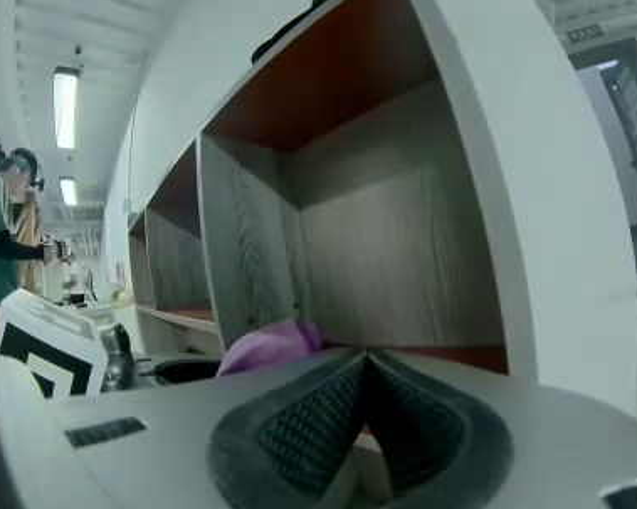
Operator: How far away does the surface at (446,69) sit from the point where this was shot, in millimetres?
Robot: Estimated at 84 millimetres.
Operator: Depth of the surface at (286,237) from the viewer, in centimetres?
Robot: The camera is 33.2 centimetres from the surface at (286,237).
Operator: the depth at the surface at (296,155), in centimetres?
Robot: Roughly 34.5 centimetres from the viewpoint.
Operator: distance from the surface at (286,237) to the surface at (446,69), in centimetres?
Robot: Straight line: 27.2 centimetres.
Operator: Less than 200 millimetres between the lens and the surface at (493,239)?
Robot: Yes
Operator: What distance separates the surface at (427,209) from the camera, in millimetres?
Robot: Somewhere near 226 millimetres.
